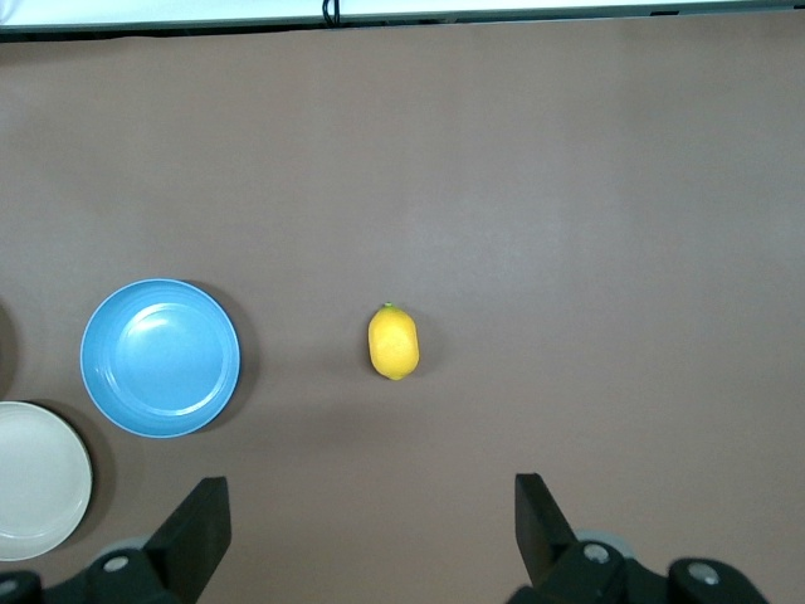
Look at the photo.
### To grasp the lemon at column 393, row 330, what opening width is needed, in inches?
2.2 inches

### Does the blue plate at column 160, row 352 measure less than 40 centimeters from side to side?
yes

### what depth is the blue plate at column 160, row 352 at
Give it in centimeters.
61.4 centimeters

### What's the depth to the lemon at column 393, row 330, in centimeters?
56.6 centimeters

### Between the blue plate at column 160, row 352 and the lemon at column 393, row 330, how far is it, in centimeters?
30.2 centimeters

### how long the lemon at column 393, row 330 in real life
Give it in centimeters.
8.8 centimeters

